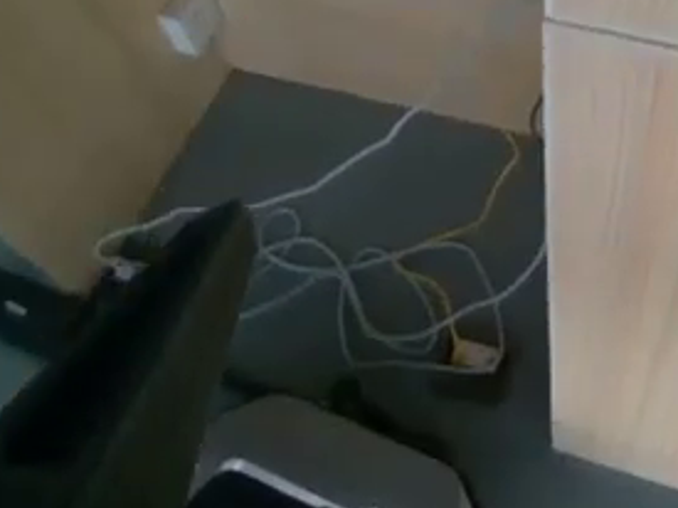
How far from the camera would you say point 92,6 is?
1155 mm

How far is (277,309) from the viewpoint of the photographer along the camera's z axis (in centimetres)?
124.6

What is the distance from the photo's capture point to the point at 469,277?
1167 mm

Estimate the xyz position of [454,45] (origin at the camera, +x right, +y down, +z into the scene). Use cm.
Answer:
(16.4, -29.3, 112.5)

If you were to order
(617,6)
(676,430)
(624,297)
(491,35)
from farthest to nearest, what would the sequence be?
(491,35) → (676,430) → (624,297) → (617,6)

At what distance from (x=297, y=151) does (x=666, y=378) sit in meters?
0.813

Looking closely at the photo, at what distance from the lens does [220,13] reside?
1331 millimetres

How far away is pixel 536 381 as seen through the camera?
1068mm

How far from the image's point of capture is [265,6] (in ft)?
4.143

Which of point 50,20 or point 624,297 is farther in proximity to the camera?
point 50,20

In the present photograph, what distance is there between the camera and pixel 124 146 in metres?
1.290

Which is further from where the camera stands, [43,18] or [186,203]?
[186,203]

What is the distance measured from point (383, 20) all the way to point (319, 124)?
0.779 ft

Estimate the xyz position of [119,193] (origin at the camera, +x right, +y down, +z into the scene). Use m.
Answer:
(-0.319, -0.092, 1.311)

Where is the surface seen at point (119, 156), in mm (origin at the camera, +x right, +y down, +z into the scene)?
(-313, -145, 1287)

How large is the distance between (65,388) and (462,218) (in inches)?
44.66

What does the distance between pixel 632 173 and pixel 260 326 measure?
2.885ft

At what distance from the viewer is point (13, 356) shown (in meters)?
1.322

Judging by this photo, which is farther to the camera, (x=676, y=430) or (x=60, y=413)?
(x=676, y=430)

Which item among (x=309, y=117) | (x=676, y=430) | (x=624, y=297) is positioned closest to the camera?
(x=624, y=297)

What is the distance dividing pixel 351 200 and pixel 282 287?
0.550 feet

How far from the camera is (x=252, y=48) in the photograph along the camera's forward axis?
4.547ft

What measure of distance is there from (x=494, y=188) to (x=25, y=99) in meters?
0.631
